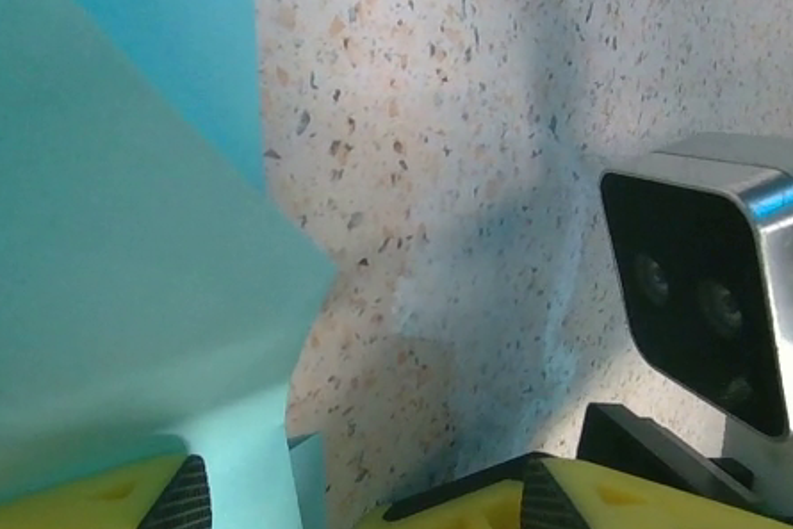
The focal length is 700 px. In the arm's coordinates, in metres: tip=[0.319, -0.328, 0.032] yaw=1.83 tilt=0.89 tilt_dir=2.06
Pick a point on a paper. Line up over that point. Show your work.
Paper: pixel (52, 292)
Where the gripper would land: (276, 441)
Gap right in the image ≈ -0.031 m
Gap up in the image ≈ 0.033 m
Image right, in the arm's axes = (cos(yaw), sin(yaw)) = (cos(1.83), sin(1.83)) = (-0.256, 0.967)
Image up, in the arm's axes = (-sin(yaw), cos(yaw)) = (-0.967, -0.256)
Move = gap right × image right + gap up × image up = -0.031 × (-0.256, 0.967) + 0.033 × (-0.967, -0.256) = (-0.024, -0.038) m
New position = tip + move = (0.319, -0.328) + (-0.024, -0.038) = (0.295, -0.366) m
Length of the move = √((-0.024)² + (-0.038)²) = 0.045 m
Lined up to begin with (within 0.02 m)? 0.045 ≥ 0.02, so no
